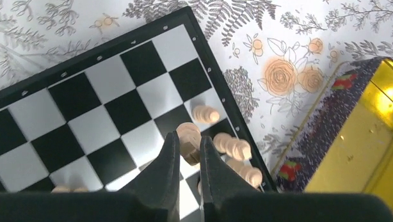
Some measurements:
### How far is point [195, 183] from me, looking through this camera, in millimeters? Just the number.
260

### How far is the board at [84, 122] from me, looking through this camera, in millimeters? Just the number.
232

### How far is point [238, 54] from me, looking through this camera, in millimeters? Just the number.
283

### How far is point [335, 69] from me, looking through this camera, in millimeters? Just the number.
315

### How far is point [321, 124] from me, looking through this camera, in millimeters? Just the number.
279

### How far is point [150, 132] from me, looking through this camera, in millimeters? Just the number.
247

